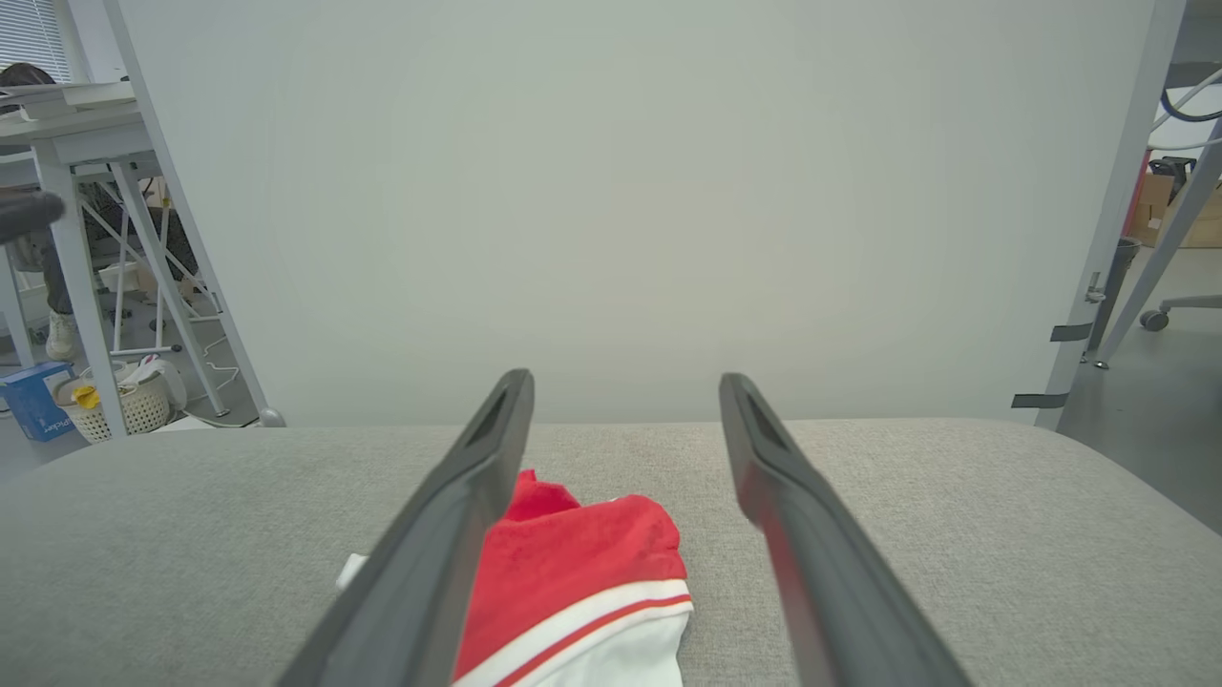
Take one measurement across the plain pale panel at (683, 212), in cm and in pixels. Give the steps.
Real span: about 109.4 cm
Edge pixels: (193, 212), (1099, 212)
Apparent span = 1099 - 193 = 906 px
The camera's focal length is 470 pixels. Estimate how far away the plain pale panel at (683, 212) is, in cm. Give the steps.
Depth = focal length * real span / apparent span = 470 * 109.4 / 906 = 56.8 cm
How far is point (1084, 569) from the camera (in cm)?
25.6
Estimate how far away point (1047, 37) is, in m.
0.416
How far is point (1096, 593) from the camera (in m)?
0.241
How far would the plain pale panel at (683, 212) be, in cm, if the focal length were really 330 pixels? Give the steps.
Depth = focal length * real span / apparent span = 330 * 109.4 / 906 = 39.8 cm
